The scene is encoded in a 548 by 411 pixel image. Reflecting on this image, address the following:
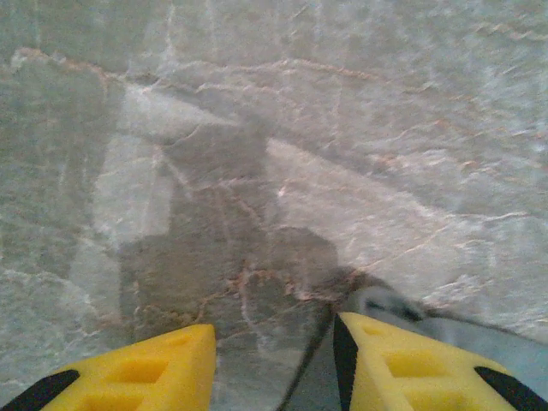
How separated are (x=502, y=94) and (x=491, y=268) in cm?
5.6

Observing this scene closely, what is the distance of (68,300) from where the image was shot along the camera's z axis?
91mm

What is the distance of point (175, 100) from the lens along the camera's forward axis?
0.292 ft

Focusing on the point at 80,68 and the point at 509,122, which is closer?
the point at 80,68

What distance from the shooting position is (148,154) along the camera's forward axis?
0.090 metres

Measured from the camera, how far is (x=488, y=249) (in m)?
0.111

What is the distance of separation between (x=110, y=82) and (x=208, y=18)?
3.1cm

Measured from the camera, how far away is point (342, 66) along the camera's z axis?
9.5 cm

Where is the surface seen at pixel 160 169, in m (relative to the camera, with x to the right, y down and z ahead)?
(-0.029, -0.010, 0.091)

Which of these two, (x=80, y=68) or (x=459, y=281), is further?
(x=459, y=281)

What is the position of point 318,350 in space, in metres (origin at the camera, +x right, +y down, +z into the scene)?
(0.015, 0.045, 0.105)

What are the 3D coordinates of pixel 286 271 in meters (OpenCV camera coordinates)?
(0.005, 0.019, 0.100)

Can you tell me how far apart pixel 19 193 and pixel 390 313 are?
0.368 ft

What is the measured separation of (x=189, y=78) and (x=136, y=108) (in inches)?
0.63

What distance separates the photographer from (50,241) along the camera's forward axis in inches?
3.49

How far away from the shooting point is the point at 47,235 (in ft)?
0.290

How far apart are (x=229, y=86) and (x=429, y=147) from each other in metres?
0.063

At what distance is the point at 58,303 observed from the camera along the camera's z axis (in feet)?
0.298

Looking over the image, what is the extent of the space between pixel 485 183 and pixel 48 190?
12.9 cm

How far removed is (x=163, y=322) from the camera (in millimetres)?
96
